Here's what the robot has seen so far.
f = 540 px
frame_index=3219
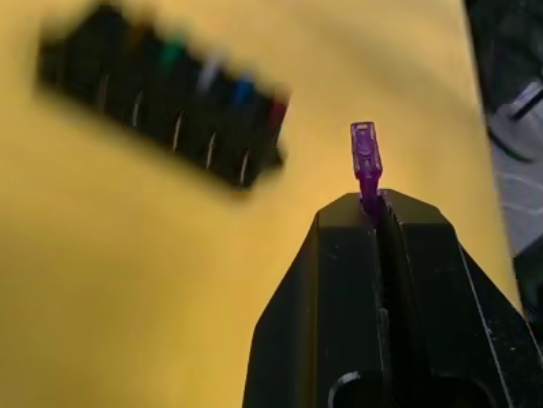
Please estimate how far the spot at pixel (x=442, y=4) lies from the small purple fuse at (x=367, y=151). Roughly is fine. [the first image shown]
18 inches.
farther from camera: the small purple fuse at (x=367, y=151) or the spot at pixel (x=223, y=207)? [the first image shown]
The spot at pixel (x=223, y=207).
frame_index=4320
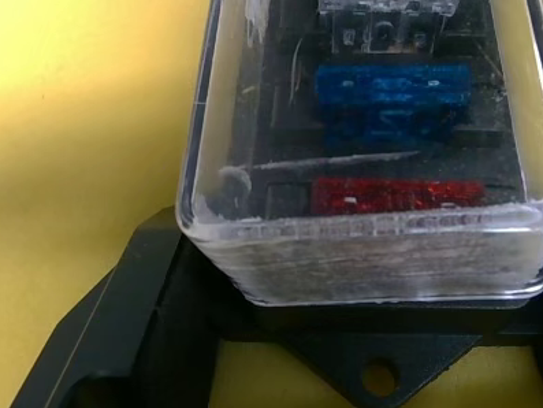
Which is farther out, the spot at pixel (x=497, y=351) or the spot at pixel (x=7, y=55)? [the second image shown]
The spot at pixel (x=7, y=55).
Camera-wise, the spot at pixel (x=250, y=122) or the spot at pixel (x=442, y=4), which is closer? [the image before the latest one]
The spot at pixel (x=250, y=122).
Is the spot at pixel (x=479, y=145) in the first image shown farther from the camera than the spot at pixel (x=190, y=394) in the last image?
Yes.
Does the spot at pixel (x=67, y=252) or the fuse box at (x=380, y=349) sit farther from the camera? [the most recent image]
The spot at pixel (x=67, y=252).
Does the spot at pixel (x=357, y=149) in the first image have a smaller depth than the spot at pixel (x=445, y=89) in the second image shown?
No.
